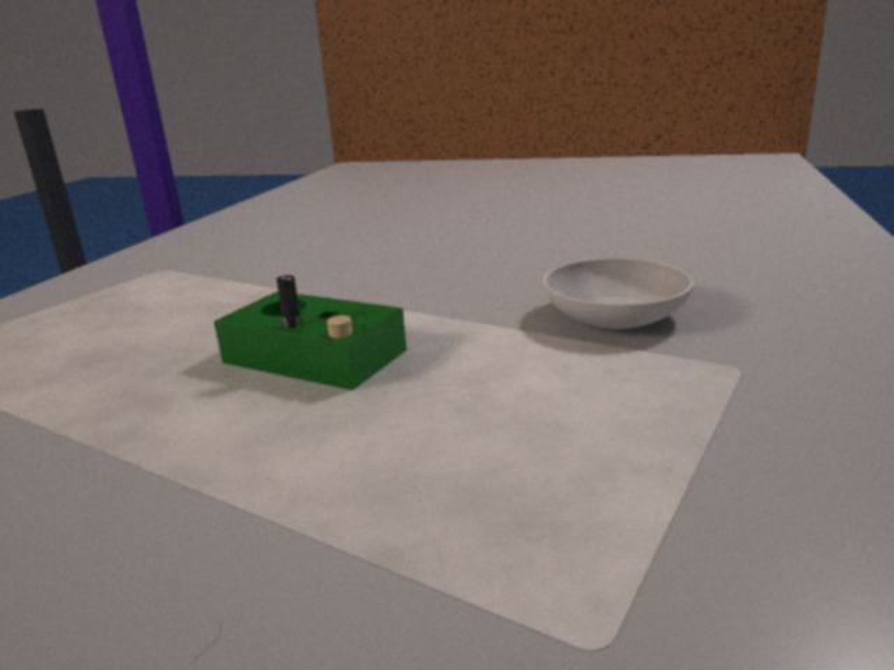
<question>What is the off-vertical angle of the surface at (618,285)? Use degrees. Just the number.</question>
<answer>51</answer>
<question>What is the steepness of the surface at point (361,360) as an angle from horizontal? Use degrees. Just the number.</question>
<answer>90</answer>
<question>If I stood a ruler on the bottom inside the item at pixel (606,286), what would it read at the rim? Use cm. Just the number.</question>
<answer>2.5</answer>
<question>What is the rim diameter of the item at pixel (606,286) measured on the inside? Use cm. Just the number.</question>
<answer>10.2</answer>
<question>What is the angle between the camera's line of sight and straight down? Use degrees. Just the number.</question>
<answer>67</answer>
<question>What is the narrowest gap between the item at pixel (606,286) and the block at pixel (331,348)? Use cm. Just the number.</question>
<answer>10.6</answer>
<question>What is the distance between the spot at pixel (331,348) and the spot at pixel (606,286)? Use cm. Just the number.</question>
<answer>23.8</answer>
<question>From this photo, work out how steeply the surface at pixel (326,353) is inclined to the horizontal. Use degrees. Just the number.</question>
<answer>90</answer>
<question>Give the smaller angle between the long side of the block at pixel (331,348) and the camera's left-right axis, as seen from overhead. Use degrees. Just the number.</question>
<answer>28</answer>
